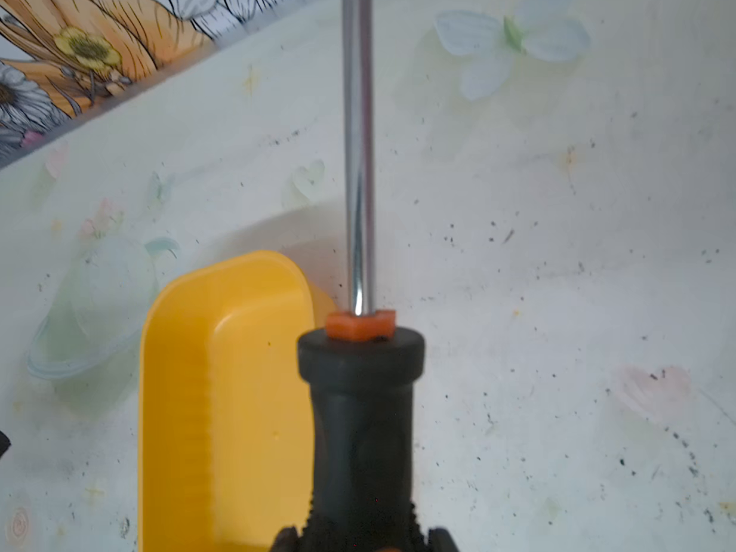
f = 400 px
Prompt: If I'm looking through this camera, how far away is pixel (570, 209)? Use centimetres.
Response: Its depth is about 26.6 centimetres.

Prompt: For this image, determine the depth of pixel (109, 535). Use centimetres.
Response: It's about 39.0 centimetres away.

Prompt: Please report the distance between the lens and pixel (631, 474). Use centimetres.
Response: 22.1 centimetres, roughly.

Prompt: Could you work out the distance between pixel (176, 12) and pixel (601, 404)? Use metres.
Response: About 0.539 metres, straight-line.

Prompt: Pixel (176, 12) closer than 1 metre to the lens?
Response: Yes.

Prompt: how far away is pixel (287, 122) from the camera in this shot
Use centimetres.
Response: About 39.0 centimetres from the camera.

